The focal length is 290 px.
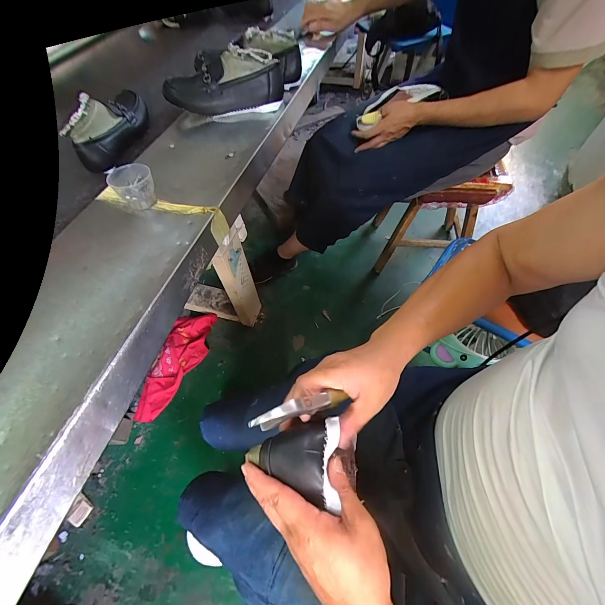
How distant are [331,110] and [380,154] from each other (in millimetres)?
1291

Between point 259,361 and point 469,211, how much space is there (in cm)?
88.7

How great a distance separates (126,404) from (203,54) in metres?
0.76

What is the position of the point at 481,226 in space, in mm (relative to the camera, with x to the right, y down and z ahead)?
(875, -371, 1406)

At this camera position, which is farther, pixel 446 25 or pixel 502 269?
pixel 446 25

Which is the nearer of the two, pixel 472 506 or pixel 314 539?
pixel 314 539

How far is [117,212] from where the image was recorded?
1.571ft

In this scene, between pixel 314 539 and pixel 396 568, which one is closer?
pixel 314 539

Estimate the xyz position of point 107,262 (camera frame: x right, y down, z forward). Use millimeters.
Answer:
(-287, -58, 422)

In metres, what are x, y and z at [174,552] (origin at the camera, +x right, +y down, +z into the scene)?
(-0.348, 0.681, 0.784)

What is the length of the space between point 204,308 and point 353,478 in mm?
888

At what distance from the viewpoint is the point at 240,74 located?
59.8 cm

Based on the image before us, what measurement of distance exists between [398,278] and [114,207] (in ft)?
3.49

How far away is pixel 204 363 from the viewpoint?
1063 millimetres

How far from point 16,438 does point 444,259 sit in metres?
0.77

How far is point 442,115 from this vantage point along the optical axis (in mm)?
723

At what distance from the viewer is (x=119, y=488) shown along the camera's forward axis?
87.6 cm

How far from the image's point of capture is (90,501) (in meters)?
0.86

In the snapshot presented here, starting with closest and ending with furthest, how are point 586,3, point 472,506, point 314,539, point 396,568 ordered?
point 314,539
point 472,506
point 396,568
point 586,3

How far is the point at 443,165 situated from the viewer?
78.7cm

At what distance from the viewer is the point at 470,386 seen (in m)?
0.36

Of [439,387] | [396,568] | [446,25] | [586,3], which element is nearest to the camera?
[396,568]

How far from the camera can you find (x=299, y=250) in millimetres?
1123
